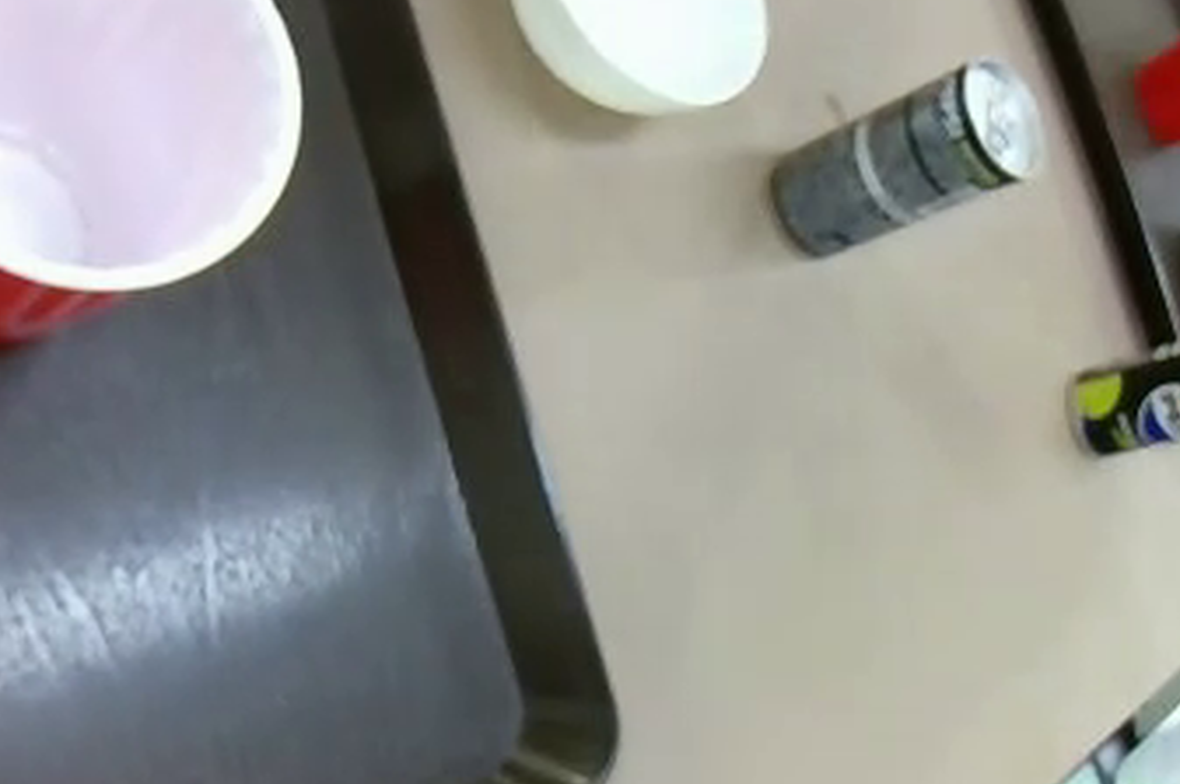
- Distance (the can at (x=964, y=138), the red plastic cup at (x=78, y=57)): 13.6 inches
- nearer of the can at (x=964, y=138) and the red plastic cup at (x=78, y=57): The red plastic cup
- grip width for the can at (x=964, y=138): 1.9 inches
